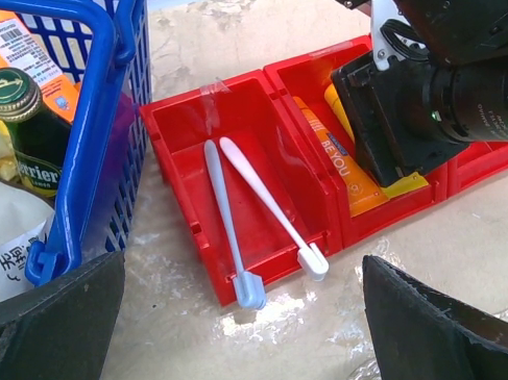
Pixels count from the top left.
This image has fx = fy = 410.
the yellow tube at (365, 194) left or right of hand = right
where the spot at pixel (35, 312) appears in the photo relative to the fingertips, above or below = below
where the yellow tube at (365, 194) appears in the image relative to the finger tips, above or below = above
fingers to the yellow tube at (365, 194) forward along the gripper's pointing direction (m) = 0.17
